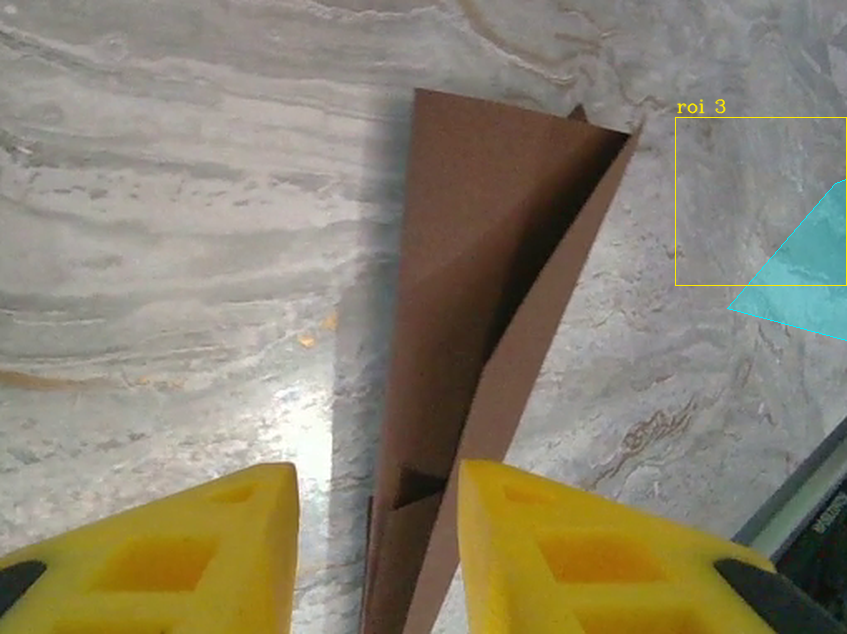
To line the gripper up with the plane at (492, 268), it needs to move 30 millimetres right.
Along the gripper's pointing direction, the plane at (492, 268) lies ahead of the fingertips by 83 millimetres.
